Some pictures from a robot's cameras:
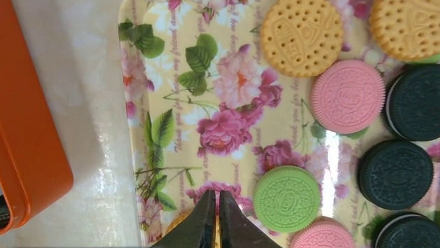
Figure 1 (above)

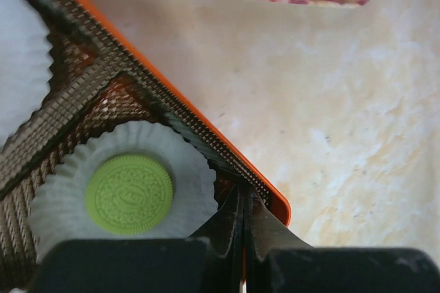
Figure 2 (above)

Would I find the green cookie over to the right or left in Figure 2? left
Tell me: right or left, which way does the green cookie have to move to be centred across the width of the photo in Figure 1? left
